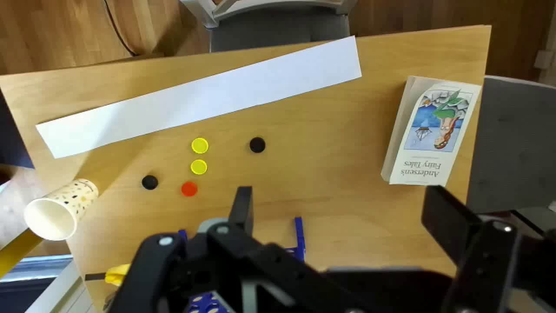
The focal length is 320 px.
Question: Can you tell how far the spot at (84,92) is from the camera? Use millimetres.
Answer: About 603 millimetres.

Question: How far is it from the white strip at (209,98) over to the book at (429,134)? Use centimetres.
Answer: About 41.2 centimetres.

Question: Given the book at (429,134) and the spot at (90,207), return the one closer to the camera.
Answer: The book at (429,134).

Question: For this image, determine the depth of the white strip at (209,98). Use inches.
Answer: About 23.9 inches.

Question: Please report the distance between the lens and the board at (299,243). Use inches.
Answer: About 26.3 inches.

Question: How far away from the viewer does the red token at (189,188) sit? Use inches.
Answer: About 26.8 inches.

